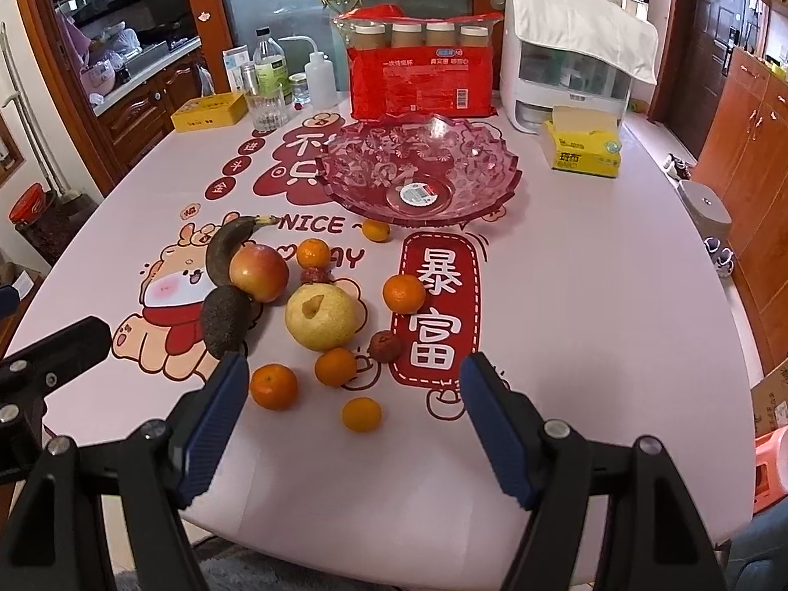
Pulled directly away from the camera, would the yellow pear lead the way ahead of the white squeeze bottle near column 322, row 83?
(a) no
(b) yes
(a) no
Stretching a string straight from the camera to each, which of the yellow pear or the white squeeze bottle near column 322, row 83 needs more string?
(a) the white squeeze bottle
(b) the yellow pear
(a) the white squeeze bottle
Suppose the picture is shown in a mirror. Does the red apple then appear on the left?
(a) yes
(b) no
(b) no
